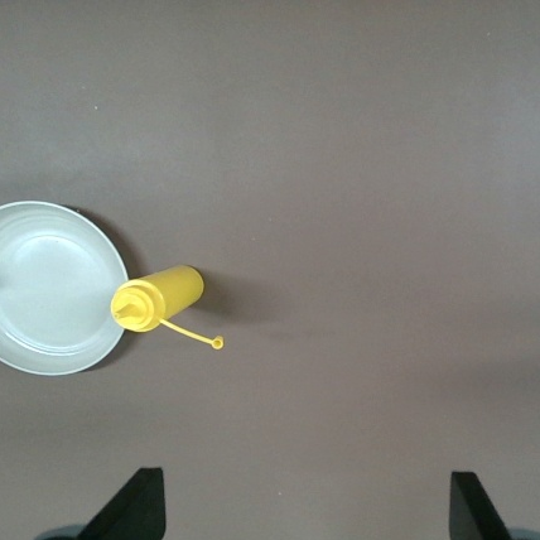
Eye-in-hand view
Lining the jaws up with the yellow squeeze bottle at (145, 302) requires a translation of 16.0 centimetres left and 3.1 centimetres up.
In the gripper's forward direction, the gap from the tips to the yellow squeeze bottle at (145, 302) measures 27.1 centimetres.
